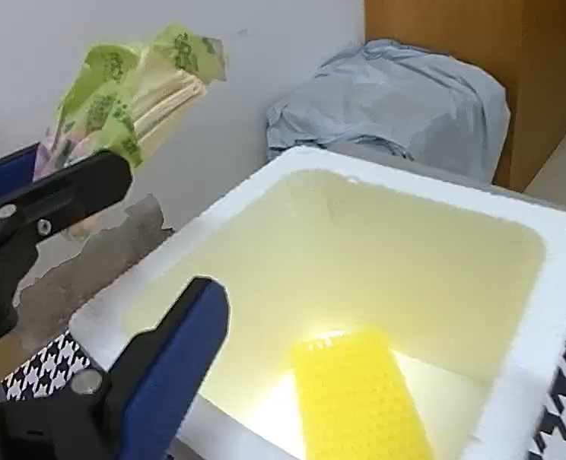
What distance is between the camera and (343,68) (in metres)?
1.431

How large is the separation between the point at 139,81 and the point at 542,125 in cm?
175.0

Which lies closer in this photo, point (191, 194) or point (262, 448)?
point (262, 448)

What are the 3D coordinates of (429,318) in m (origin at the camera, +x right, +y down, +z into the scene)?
(0.086, 0.055, 0.271)

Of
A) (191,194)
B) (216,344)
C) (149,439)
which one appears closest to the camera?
(149,439)

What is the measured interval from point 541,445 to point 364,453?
11.6 centimetres

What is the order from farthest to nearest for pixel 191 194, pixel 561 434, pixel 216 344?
1. pixel 191 194
2. pixel 561 434
3. pixel 216 344

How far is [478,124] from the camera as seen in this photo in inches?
46.94

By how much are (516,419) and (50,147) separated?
7.23 inches

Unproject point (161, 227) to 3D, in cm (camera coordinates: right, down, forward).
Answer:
(-34.2, 0.3, 128.0)

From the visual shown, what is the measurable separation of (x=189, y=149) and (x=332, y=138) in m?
0.392

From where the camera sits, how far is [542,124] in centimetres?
152.5

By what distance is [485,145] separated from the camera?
1235 millimetres

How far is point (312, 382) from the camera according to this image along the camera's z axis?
0.300 meters

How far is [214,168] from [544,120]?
3.941ft

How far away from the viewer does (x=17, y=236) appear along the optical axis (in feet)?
0.409

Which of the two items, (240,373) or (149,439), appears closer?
(149,439)

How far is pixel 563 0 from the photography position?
4.205 ft

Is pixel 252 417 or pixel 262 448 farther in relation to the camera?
pixel 252 417

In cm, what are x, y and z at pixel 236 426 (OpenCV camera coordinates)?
(-1.8, 6.4, 14.3)

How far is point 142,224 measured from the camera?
123.2 centimetres

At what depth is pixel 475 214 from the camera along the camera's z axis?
0.680ft

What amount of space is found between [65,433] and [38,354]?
393 mm
